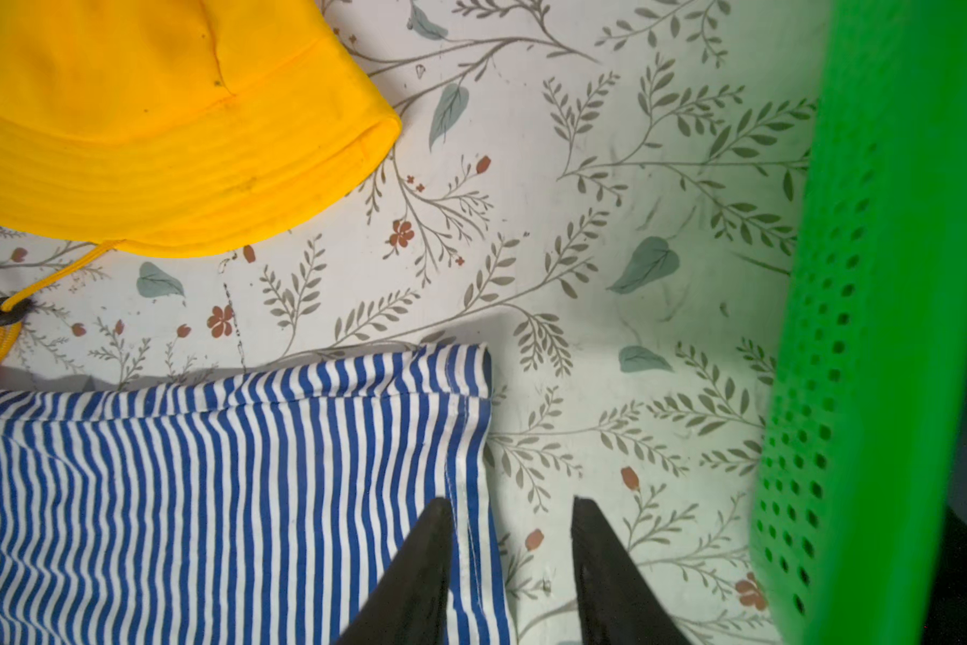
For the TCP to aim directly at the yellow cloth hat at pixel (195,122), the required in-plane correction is 15.6 cm left and 8.7 cm up.
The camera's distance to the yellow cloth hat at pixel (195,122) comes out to 17.9 cm.
